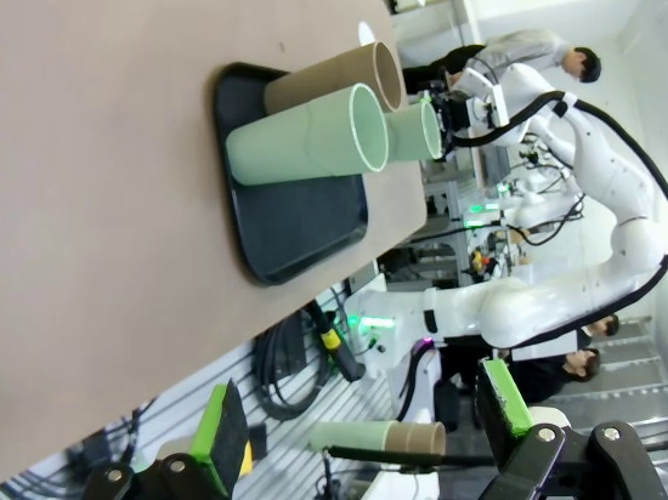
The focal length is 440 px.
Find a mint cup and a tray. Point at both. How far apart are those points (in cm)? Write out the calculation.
Mint cup: at (414, 129), depth ≈ 60.2 cm
Tray: at (295, 223), depth ≈ 57.3 cm
Gap across the image ≈ 20.8 cm
Depth gap = 60.2 − 57.3 = 2.9 cm
Total distance = √(gap across the image² + depth gap²) = √(20.8² + 2.9²) = 21.0 cm
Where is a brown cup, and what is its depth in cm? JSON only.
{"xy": [406, 438], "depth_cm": 69.1}
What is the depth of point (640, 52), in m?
3.629
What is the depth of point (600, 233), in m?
4.081
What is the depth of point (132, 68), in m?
0.360
